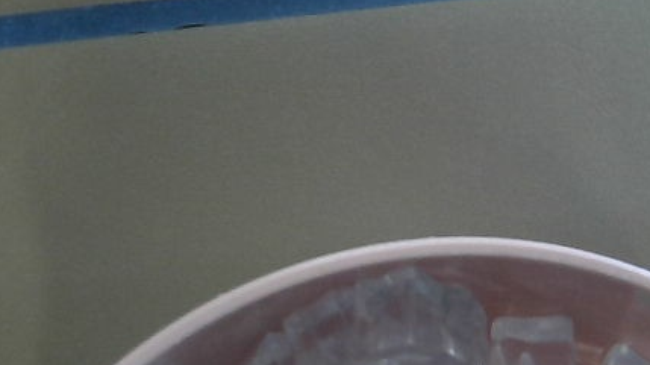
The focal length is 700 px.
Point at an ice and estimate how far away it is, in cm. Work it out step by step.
Pixel: (534, 350)
Opposite edges: (488, 355), (575, 355)
Apparent span = 575 - 488 = 87 px
Actual span ≈ 2.3 cm
Depth = focal length * actual span / apparent span = 700 * 2.3 / 87 = 18.5 cm
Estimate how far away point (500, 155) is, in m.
0.233
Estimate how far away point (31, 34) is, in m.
0.220
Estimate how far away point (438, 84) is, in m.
0.231
